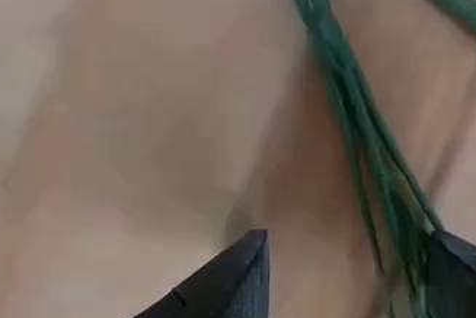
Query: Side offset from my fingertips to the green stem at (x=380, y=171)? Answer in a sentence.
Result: The side offset from the fingertips to the green stem at (x=380, y=171) works out to 5 mm right.
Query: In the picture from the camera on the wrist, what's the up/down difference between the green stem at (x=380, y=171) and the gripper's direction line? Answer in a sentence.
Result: The tool-frame vertical offset from the gripper line to the green stem at (x=380, y=171) comes out to 18 mm up.
